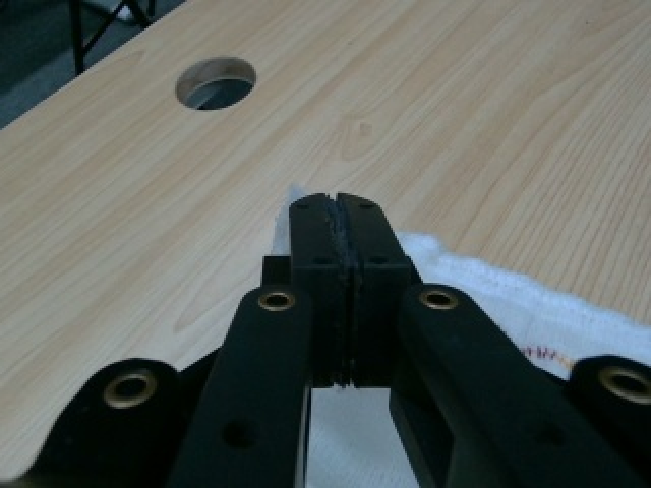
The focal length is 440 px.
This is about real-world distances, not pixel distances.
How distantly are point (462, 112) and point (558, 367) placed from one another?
0.14 meters

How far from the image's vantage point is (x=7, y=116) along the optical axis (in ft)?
4.28

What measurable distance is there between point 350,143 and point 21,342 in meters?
0.18

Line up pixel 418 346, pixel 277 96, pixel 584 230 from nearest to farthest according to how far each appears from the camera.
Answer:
pixel 418 346 < pixel 584 230 < pixel 277 96

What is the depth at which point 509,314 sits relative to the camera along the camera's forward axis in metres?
0.18

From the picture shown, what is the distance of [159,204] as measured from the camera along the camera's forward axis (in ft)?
0.71

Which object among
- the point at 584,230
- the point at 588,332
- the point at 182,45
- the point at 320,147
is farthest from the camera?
the point at 182,45

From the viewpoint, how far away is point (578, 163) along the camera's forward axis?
8.58 inches

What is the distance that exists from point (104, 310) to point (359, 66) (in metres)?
0.20

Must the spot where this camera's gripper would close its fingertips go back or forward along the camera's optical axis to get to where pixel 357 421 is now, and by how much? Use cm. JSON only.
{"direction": "forward", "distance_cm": 4.7}

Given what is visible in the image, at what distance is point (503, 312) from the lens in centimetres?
17.9

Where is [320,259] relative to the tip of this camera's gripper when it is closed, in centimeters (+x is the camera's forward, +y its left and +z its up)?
(-2.5, 0.5, -0.1)

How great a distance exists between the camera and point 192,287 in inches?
7.54

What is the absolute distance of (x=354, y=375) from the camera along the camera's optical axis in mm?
89

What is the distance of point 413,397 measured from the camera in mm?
80

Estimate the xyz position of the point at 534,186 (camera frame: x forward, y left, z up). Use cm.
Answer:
(21.2, -9.7, 2.7)

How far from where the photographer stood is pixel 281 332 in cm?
6.9

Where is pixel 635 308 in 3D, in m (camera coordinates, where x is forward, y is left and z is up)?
(0.178, -0.121, -0.025)

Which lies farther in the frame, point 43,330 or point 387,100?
point 387,100

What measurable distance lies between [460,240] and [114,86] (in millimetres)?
228

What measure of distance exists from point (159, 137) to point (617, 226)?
23.1cm

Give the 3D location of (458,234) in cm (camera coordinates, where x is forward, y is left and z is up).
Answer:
(20.0, -5.9, 0.4)

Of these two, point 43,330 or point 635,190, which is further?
point 635,190

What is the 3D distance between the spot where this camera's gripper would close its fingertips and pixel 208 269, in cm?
10.1

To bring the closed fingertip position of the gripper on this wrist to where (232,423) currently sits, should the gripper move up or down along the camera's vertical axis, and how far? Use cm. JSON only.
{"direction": "down", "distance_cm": 2.0}

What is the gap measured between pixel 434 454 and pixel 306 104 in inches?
8.45
